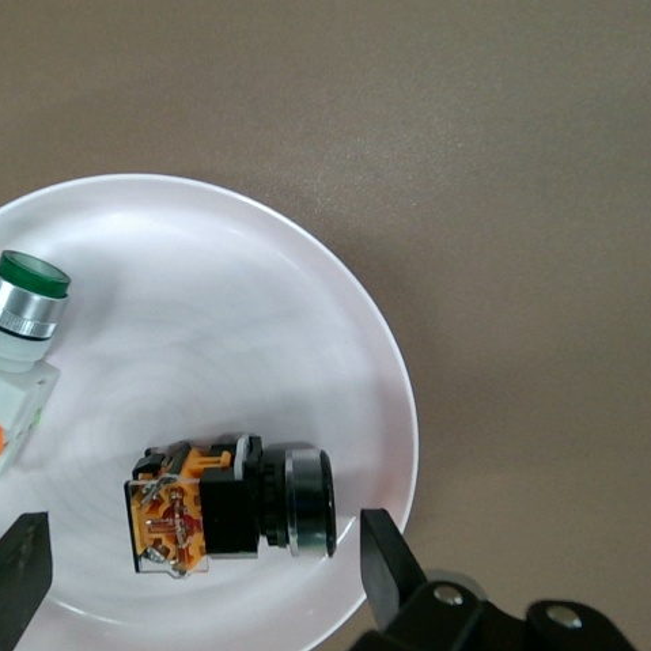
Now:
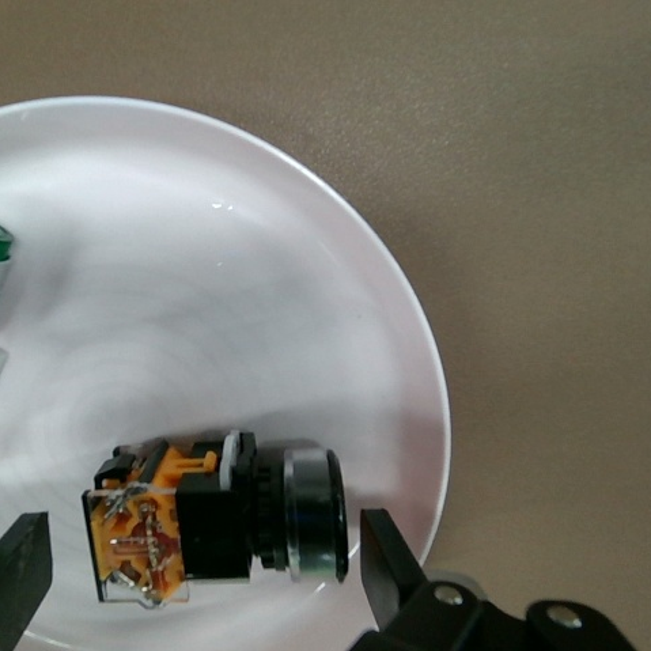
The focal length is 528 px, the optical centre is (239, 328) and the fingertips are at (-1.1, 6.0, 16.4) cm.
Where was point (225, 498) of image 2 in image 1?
[239, 487]
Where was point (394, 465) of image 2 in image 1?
[374, 455]
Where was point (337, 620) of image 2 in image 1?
[331, 592]
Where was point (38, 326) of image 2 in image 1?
[86, 349]
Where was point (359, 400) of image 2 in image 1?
[344, 404]
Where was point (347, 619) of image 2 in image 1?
[339, 592]
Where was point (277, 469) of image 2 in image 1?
[280, 465]
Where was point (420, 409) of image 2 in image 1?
[392, 407]
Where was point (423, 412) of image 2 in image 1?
[394, 409]
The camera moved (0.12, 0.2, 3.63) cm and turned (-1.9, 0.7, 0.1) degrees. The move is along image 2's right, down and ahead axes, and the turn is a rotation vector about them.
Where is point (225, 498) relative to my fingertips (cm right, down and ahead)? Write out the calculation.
Same point in image 1: (239, 487)
Lens distortion: small
Without the rotation = (239, 487) rotated by (1.9, -0.7, -0.1) degrees = (233, 468)
Parallax in y = 468 − 498 = -30 px
Pixels from centre = 468 − 328 = 140 px
Depth = (focal length × move down − pixels from centre × move ahead) ÷ parallax = (528 × 0.2 − 140 × 3.63) ÷ (-30) = (105.6 − 508.2) ÷ (-30) = -402.6 ÷ (-30) = 13.4 cm
Right of the camera = (x − centre x) × depth ÷ focal length = (225 − 239) × 13.4 ÷ 528 = -0.4 cm
Down from the camera = (y − centre y) × depth ÷ focal length = (498 − 328) × 13.4 ÷ 528 = 4.3 cm
From the fingertips = (right, down, depth) − fingertips = (-0.4, 4.3, 13.4) − (-1.1, 6.0, 16.4) = (0.7, -1.7, -3.0) cm
Between the fingers? no
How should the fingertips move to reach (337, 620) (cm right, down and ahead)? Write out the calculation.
Same point in image 1: (331, 592)
Lens distortion: small
Without the rotation = (331, 592) rotated by (1.9, -0.7, -0.1) degrees = (323, 570)
Parallax in y = 570 − 620 = -50 px
Pixels from centre = 570 − 328 = 242 px
Depth = (focal length × move down − pixels from centre × move ahead) ÷ parallax = (528 × 0.2 − 242 × 3.63) ÷ (-50) = (105.6 − 878.46) ÷ (-50) = -772.86 ÷ (-50) = 15.5 cm
Right of the camera = (x − centre x) × depth ÷ focal length = (337 − 239) × 15.5 ÷ 528 = 2.9 cm
Down from the camera = (y − centre y) × depth ÷ focal length = (620 − 328) × 15.5 ÷ 528 = 8.6 cm
From the fingertips = (right, down, depth) − fingertips = (2.9, 8.6, 15.5) − (-1.1, 6.0, 16.4) = (4.0, 2.6, -0.9) cm
Between the fingers? no
